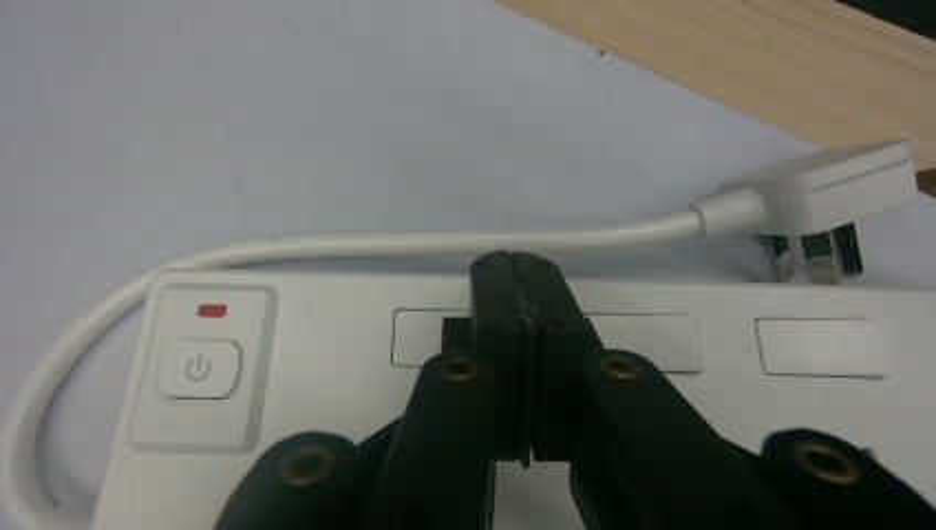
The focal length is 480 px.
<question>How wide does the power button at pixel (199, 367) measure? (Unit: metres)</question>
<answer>0.018 m</answer>
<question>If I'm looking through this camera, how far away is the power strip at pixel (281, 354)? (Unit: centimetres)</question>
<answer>11.4 cm</answer>
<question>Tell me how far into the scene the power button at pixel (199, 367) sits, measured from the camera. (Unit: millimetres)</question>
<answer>111 mm</answer>
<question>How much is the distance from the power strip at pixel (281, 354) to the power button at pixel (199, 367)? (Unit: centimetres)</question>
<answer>1.8 cm</answer>
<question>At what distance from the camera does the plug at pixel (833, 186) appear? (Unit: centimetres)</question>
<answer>11.8 cm</answer>
